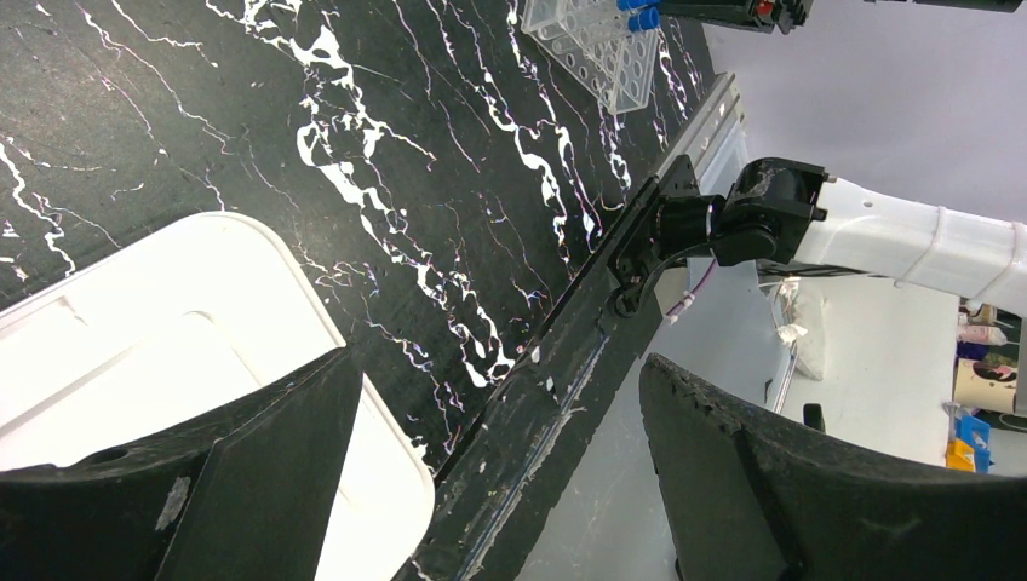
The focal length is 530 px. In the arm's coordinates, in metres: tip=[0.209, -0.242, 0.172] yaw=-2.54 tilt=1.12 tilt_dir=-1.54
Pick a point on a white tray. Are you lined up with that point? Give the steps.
White tray: at (190, 320)
Going straight down, the gripper lands at: (265, 328)
Error right in the image ≈ -0.032 m
Error up in the image ≈ 0.005 m
Image right, in the arm's axes = (cos(yaw), sin(yaw)) = (cos(-2.54), sin(-2.54)) = (-0.824, -0.566)
Image up, in the arm's axes = (-sin(yaw), cos(yaw)) = (0.566, -0.824)
Move = error right × image right + error up × image up = -0.032 × (-0.824, -0.566) + 0.005 × (0.566, -0.824) = (0.029, 0.014) m
New position = tip + move = (0.209, -0.242) + (0.029, 0.014) = (0.238, -0.228) m
Distance to move = √(0.029² + 0.014²) = 0.032 m
Lined up (within 0.02 m)? 0.032 ≥ 0.02, so no
